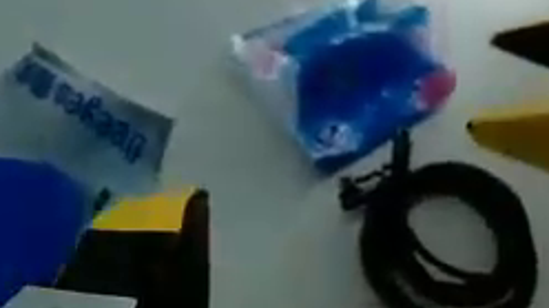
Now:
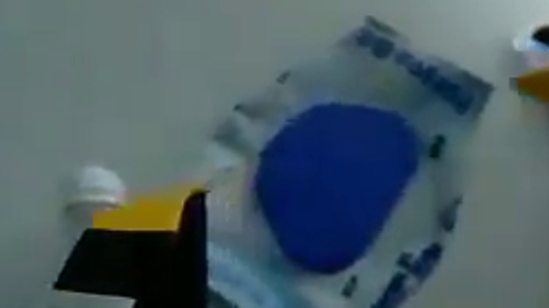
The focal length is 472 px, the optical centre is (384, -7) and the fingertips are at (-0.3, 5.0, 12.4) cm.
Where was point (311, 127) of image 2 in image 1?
out of view
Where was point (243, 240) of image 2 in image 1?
out of view
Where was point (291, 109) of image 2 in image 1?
out of view
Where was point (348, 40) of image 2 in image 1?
[8, 77]
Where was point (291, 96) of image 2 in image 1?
out of view
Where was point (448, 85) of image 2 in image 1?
[114, 123]
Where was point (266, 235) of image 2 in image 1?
out of view
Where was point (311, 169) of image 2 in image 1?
out of view
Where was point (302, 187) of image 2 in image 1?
out of view
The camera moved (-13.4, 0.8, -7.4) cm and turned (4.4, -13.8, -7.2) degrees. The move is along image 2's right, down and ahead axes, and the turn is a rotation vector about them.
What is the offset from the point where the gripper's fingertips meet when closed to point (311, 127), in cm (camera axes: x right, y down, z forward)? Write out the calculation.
Match in image 1: out of view, so can't triangulate
Depth by eye ≈ 25.4 cm
Right of the camera ≈ -4.1 cm
Down from the camera ≈ 7.5 cm
From the fingertips = (right, down, depth) − fingertips = (-4.1, 7.5, 25.4) − (-0.3, 5.0, 12.4) = (-3.8, 2.5, 13.0) cm
Between the fingers? no
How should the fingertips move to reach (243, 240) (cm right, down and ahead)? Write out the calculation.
Match in image 1: out of view, so can't triangulate
Depth by eye ≈ 19.3 cm
Right of the camera ≈ -6.6 cm
Down from the camera ≈ 11.6 cm
From the fingertips = (right, down, depth) − fingertips = (-6.6, 11.6, 19.3) − (-0.3, 5.0, 12.4) = (-6.3, 6.6, 6.9) cm
Between the fingers? no
